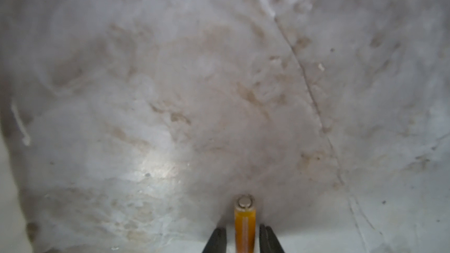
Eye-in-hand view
Input: How far from the tips of my gripper is the orange battery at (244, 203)?
Output: 0.023m
